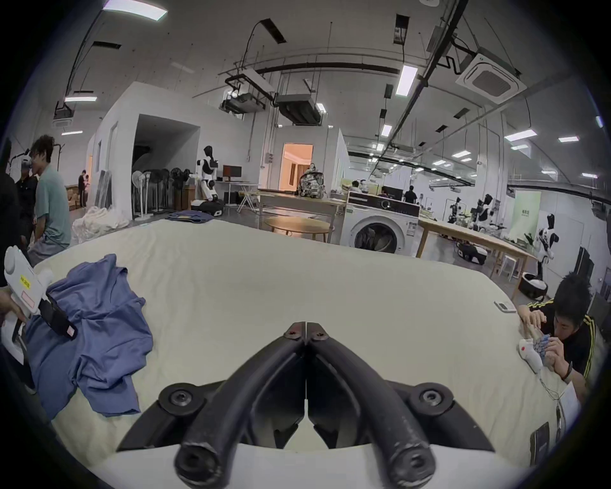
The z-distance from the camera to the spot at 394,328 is 362 mm.
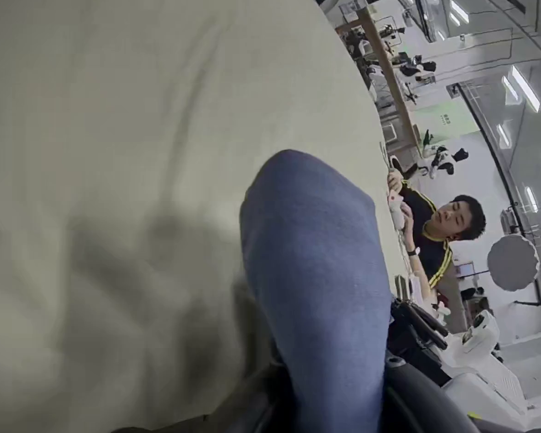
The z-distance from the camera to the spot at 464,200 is 934 mm.
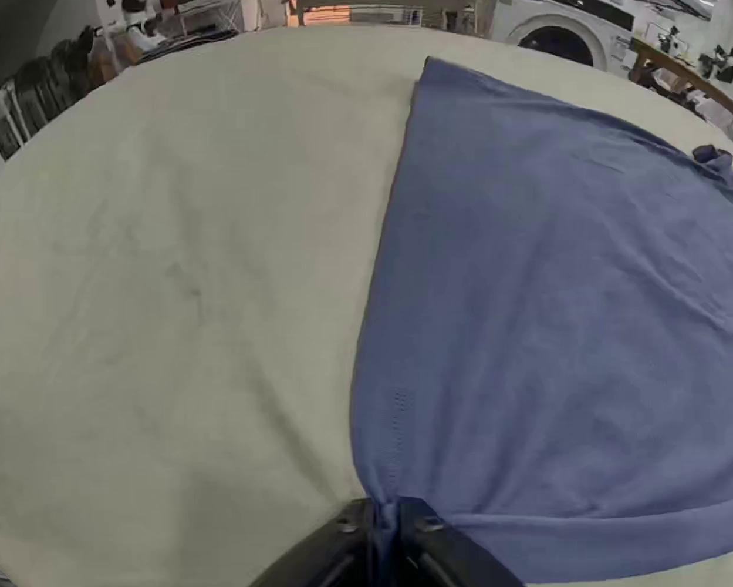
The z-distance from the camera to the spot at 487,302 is 173 mm.
